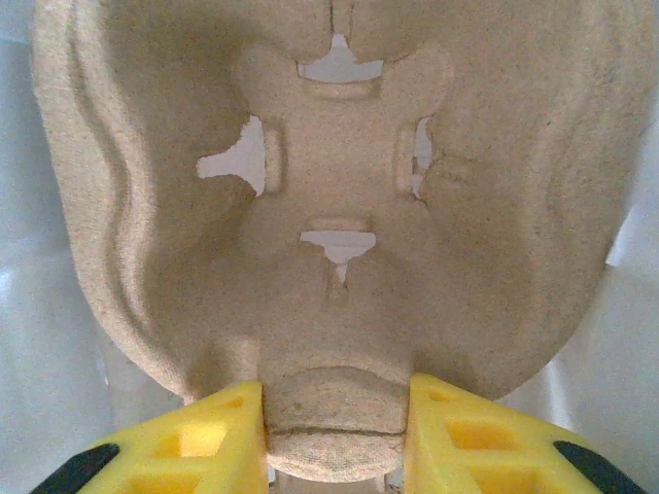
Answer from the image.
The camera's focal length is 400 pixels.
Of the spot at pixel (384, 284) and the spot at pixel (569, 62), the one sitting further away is the spot at pixel (384, 284).
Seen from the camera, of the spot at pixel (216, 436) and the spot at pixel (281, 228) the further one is the spot at pixel (281, 228).
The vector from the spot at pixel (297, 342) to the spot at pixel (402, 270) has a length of 0.04 m.
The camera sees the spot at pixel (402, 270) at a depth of 0.11 m.
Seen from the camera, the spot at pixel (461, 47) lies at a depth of 0.09 m.
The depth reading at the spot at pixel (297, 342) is 0.09 m.
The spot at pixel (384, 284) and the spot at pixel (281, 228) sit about 0.03 m from each other.
